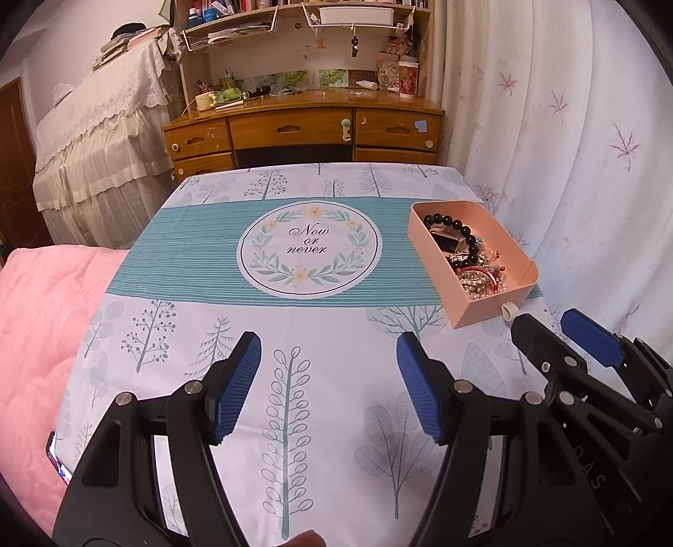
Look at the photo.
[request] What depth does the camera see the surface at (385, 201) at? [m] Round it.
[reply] 0.44
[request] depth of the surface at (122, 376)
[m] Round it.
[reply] 0.21
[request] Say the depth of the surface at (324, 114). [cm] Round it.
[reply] 85
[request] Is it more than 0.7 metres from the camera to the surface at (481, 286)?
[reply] no
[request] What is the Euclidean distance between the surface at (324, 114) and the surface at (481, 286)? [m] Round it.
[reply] 0.85
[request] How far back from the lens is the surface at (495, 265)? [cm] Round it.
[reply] 29
